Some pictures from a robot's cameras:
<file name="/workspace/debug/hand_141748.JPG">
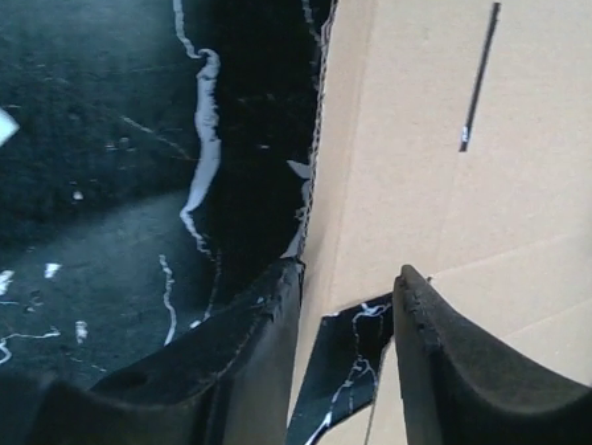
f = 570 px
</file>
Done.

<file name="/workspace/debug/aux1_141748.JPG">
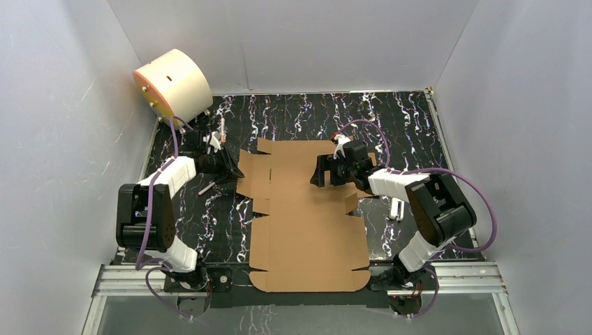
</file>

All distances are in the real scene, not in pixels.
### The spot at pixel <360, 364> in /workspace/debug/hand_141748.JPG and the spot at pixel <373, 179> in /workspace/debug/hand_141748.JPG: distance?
9.4 centimetres

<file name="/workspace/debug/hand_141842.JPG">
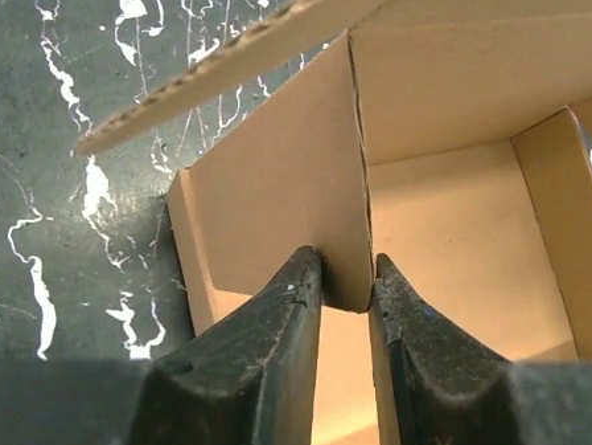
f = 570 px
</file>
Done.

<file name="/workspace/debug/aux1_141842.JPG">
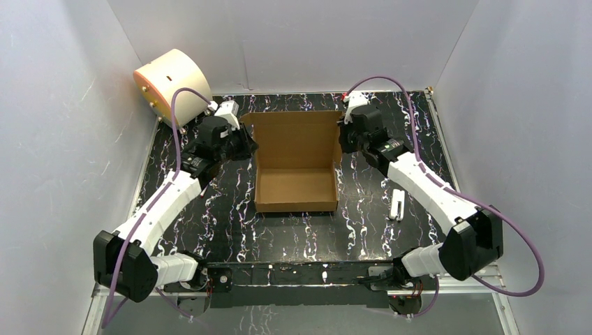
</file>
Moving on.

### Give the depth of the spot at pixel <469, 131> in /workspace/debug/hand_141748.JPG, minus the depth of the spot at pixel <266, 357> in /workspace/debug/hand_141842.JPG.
13.9 centimetres

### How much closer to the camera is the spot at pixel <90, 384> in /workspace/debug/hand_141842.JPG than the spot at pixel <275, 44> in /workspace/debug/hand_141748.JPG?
13.0 centimetres

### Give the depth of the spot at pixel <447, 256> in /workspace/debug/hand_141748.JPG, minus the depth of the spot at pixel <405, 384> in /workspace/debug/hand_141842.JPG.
17.7 centimetres

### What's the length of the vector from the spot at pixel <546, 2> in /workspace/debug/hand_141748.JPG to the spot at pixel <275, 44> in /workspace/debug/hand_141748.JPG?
11.8 centimetres

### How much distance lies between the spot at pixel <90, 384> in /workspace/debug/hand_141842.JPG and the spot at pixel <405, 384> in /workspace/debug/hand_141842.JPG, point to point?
4.9 centimetres

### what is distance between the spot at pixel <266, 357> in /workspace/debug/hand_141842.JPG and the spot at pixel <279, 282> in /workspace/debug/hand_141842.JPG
4.0 centimetres

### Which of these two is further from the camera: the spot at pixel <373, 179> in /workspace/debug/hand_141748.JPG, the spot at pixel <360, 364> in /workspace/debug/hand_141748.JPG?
the spot at pixel <360, 364> in /workspace/debug/hand_141748.JPG

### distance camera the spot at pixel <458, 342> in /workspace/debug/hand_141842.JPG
8.7 centimetres

